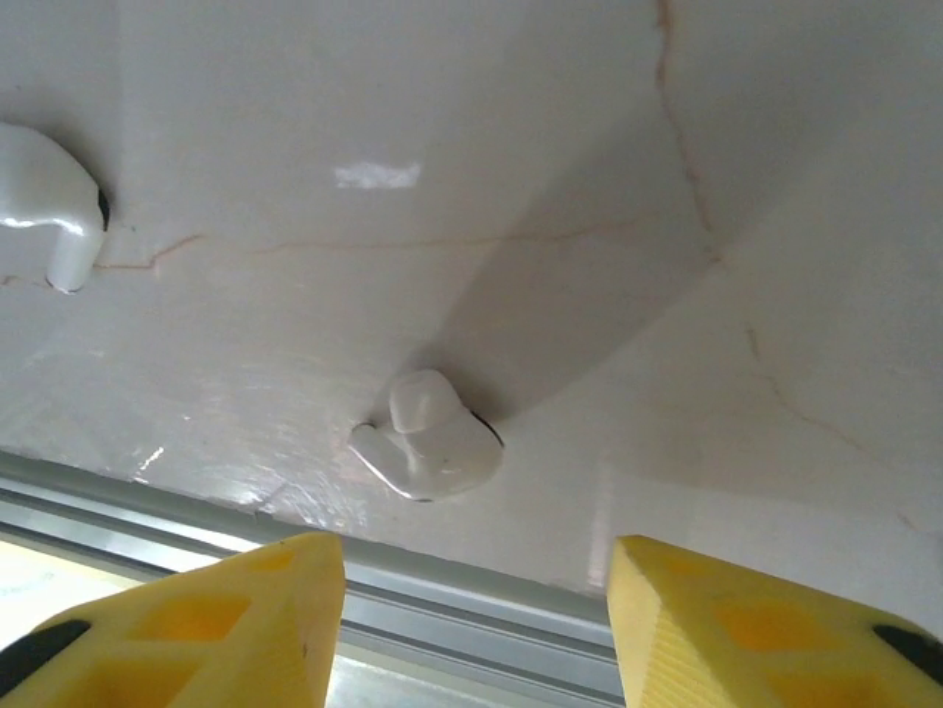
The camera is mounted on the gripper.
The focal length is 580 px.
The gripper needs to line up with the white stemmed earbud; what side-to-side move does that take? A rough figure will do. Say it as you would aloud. Left: eight millimetres
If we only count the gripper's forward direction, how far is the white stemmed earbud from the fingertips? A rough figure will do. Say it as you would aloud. Thirteen millimetres
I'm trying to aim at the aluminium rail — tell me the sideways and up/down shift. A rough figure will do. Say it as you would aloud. Left: eight millimetres, down: forty-six millimetres
